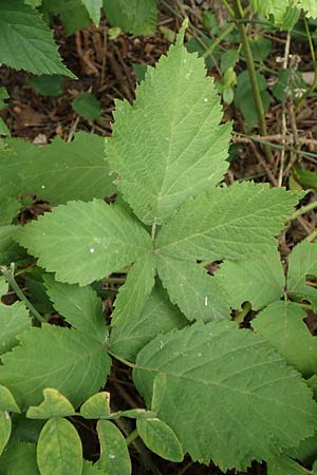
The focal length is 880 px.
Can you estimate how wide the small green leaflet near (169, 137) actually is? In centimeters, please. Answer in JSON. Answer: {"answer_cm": 5.8}
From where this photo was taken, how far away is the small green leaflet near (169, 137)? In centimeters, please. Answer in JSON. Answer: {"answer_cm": 44.0}
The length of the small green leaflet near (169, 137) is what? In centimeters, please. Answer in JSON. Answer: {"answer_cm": 10.0}
